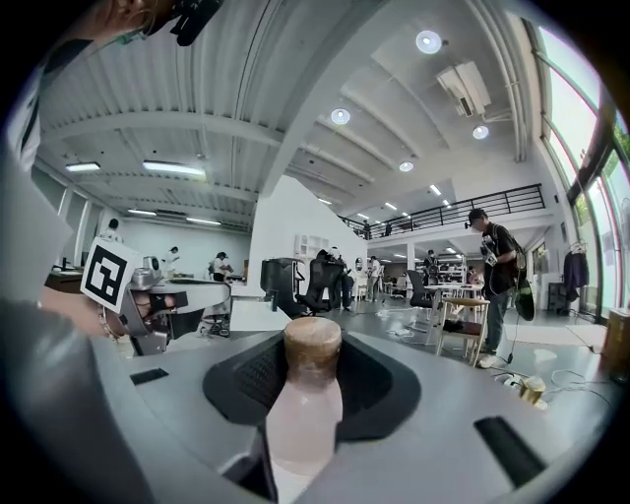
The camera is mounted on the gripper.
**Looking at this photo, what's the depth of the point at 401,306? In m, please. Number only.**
4.07

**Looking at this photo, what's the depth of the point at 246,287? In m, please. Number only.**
2.36

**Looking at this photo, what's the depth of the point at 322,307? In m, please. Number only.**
1.93

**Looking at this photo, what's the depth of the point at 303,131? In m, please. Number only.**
1.36

